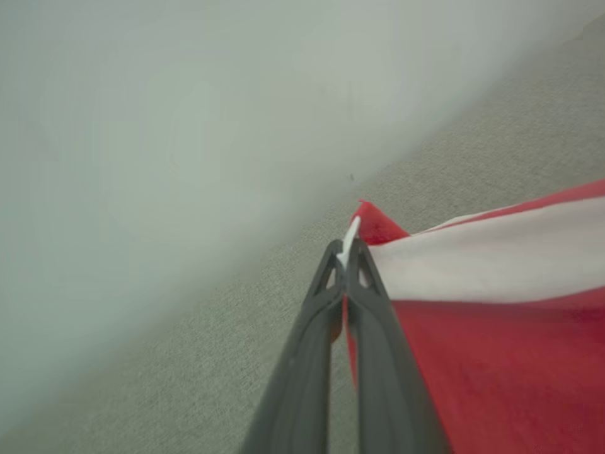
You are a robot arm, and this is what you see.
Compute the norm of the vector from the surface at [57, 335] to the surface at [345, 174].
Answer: roughly 398 mm
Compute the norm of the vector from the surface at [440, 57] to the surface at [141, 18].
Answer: roughly 365 mm
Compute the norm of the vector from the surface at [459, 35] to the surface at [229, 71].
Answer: roughly 330 mm
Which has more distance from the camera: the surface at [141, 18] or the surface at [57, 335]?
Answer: The surface at [57, 335], I'd say.
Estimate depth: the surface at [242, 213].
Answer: That's 397 mm.
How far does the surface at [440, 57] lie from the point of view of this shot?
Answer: About 416 mm.
